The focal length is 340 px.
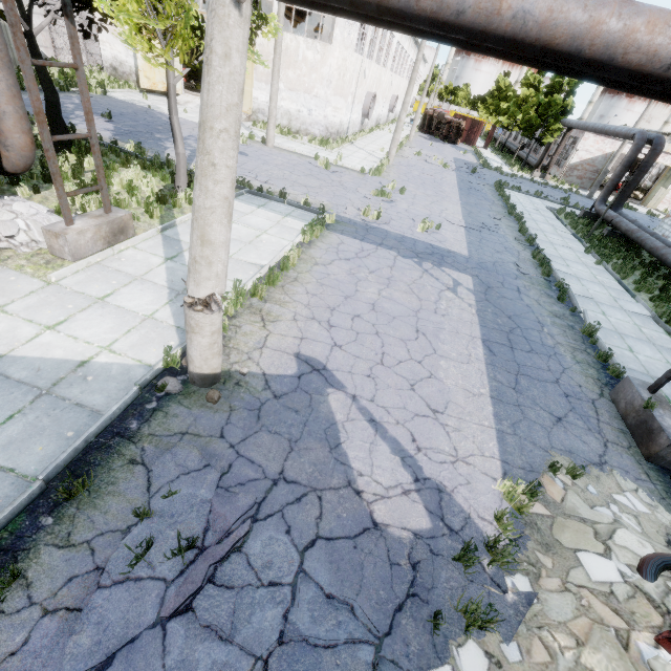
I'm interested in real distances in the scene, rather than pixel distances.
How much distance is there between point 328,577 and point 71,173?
41.0ft

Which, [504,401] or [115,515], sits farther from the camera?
[504,401]

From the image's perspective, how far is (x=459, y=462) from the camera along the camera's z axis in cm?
515

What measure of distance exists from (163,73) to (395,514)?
102 ft

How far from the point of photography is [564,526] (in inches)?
180

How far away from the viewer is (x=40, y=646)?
110 inches

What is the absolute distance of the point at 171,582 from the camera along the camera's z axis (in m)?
3.31

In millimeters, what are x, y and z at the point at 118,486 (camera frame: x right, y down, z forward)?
(-2499, 1749, 3873)

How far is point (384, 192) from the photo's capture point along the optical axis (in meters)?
16.1

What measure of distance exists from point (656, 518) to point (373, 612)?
4744 millimetres

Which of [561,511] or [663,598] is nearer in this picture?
[663,598]

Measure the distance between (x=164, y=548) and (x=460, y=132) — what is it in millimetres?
52224

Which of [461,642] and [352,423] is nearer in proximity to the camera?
[461,642]

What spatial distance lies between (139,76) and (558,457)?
3143 centimetres

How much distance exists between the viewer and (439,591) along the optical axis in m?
3.71

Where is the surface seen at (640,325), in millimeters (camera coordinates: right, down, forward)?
(9802, -321, 10797)

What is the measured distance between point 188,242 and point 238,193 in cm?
429

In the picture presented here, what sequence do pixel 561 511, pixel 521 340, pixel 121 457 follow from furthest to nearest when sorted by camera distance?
pixel 521 340 → pixel 561 511 → pixel 121 457

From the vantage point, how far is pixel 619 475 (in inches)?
219

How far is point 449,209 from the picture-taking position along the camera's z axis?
17.2 meters

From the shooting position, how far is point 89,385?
482 centimetres

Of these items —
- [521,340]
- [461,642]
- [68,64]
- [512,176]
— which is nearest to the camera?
[461,642]

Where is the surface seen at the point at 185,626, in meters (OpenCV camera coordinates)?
(-1.38, 2.68, 3.09)
